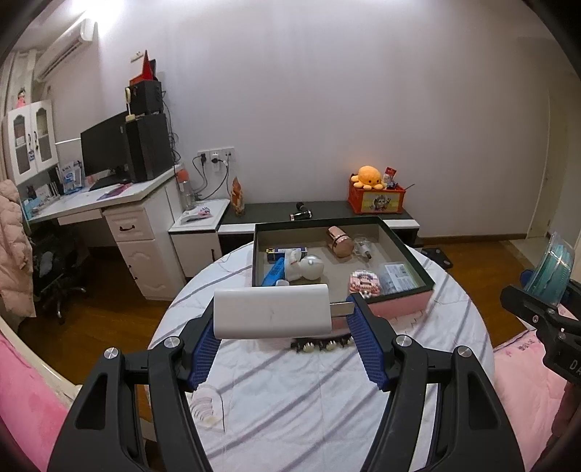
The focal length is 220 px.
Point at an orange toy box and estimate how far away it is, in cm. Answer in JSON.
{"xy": [375, 200], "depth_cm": 124.0}
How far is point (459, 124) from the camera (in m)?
1.117
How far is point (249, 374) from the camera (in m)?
0.244
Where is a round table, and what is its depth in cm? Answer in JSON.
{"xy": [290, 384], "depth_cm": 23.1}
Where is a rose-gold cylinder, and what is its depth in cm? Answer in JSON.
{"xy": [341, 241], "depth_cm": 42.5}
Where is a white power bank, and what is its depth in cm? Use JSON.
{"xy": [272, 310], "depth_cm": 8.3}
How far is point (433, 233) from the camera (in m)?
1.610
